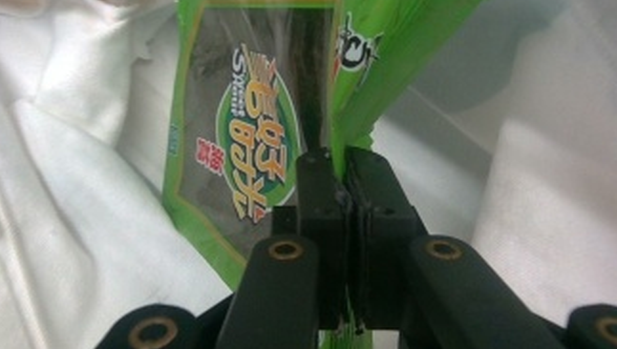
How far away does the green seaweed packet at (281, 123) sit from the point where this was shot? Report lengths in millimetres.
117 mm from the camera.
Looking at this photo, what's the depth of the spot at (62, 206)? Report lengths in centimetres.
18.3 cm or so.
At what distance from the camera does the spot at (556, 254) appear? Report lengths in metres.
Close to 0.126 m.
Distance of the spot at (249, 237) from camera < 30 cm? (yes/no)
yes
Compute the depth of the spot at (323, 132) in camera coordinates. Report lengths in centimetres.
10.1 cm from the camera.
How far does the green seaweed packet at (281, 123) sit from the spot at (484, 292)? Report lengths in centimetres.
The distance is about 7.2 cm.
